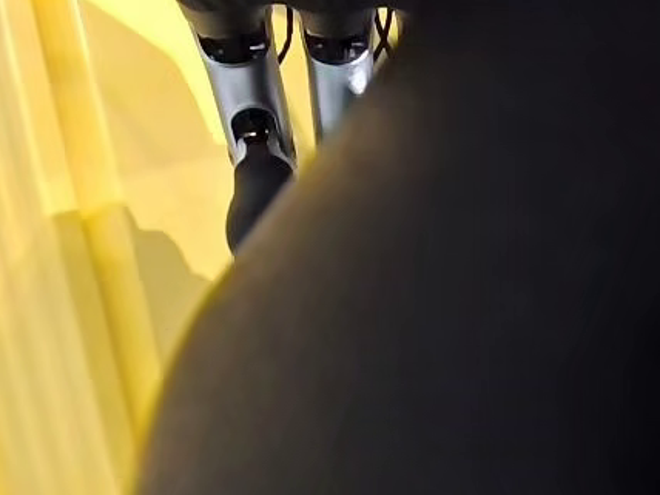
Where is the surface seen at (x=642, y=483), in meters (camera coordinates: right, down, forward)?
(0.027, 0.021, 0.039)

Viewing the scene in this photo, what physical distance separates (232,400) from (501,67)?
5.3 centimetres

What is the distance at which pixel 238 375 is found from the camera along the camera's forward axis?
0.066 meters

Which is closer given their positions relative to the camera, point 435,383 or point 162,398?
point 435,383

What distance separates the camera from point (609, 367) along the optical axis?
42 mm

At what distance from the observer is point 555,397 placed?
0.044m

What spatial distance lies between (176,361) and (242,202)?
0.058 meters

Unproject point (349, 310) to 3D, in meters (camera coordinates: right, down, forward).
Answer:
(0.002, 0.008, 0.058)

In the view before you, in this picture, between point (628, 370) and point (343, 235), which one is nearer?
point (628, 370)

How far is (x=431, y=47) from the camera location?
62mm

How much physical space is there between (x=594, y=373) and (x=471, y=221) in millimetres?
20

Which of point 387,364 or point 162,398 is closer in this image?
point 387,364

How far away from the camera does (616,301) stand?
0.143ft

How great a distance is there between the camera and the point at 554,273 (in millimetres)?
47

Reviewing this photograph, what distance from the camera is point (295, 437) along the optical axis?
58 mm

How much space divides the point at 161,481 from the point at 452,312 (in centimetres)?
4.9

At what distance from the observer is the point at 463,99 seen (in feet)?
0.185

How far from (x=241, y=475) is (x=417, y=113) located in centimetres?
5.0

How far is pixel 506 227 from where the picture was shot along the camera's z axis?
50 mm

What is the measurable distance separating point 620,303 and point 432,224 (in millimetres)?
21

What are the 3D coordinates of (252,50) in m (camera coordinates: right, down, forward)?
(-0.018, -0.046, 0.121)
